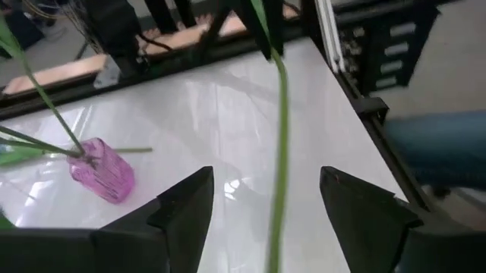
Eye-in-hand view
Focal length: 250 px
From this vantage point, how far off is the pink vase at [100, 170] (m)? Around 0.303 m.
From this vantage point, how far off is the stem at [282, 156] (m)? Around 0.319 m.
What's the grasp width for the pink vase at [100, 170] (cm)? Around 5.5 cm.
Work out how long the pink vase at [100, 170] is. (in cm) Around 7.8 cm.
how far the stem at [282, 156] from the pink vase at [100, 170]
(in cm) Around 22.9 cm.
